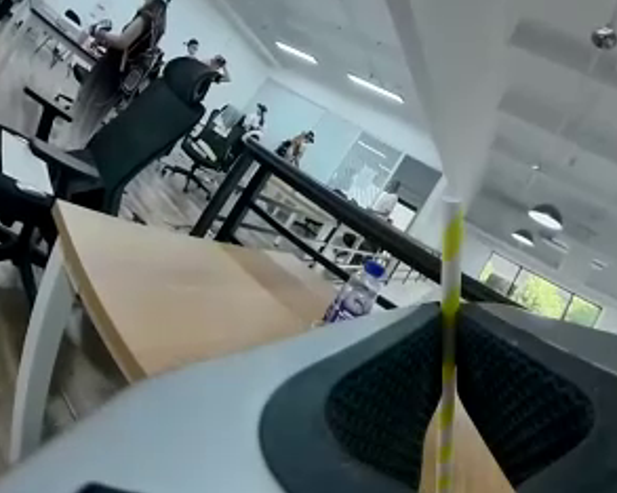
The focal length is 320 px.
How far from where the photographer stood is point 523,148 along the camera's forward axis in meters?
4.516

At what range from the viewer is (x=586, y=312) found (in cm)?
485.4

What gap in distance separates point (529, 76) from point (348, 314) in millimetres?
4231

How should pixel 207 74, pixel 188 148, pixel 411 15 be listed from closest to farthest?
pixel 207 74, pixel 411 15, pixel 188 148

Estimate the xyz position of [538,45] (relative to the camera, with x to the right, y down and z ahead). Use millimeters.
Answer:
(2519, -2285, 2470)

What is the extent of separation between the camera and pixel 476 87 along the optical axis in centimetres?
300.7

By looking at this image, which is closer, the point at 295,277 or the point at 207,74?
the point at 295,277

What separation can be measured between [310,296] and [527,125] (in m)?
4.890

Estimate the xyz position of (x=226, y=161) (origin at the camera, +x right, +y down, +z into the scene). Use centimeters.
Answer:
(-115.1, -110.0, 446.4)

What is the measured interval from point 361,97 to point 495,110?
2.660 metres

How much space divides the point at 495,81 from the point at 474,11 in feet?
6.013

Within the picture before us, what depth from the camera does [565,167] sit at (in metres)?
4.077

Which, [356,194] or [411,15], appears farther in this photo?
[356,194]

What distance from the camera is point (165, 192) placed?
3719 millimetres

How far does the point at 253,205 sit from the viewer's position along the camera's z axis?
1.552 meters

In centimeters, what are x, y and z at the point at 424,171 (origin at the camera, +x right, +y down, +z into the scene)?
(203.3, -131.2, 538.9)

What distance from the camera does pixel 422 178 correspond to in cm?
540.4

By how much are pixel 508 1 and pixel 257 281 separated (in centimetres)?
350.6

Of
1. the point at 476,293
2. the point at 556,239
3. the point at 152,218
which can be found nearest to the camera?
the point at 476,293

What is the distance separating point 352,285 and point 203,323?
0.869 feet

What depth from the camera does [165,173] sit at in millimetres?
4297

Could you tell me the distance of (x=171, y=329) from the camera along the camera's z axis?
1.669 ft

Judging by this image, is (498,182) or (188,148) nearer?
(188,148)
